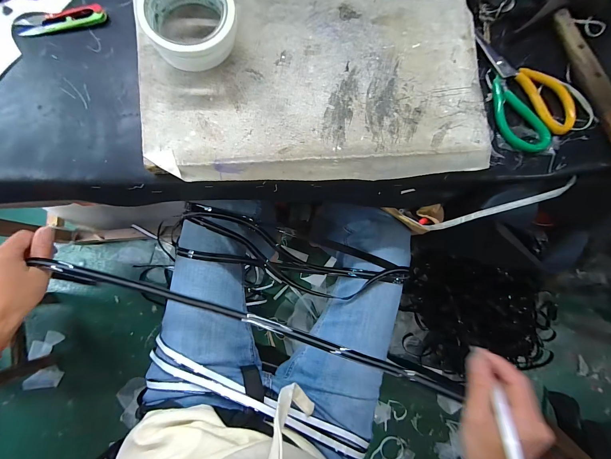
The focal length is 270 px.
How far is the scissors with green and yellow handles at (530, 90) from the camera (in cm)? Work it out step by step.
Endpoints: (476, 32), (569, 131)
Real span: about 17.7 cm
Span in pixels = sqrt((569 - 476)^2 + (131 - 32)^2) = 136 px
Depth = focal length * real span / span in pixels = 270 * 17.7 / 136 = 35.1 cm
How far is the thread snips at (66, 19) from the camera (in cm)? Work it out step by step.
Endpoints: (17, 32), (107, 14)
Real span: about 10.9 cm
Span in pixels = sqrt((107 - 17)^2 + (32 - 14)^2) = 92 px
Depth = focal length * real span / span in pixels = 270 * 10.9 / 92 = 32.0 cm
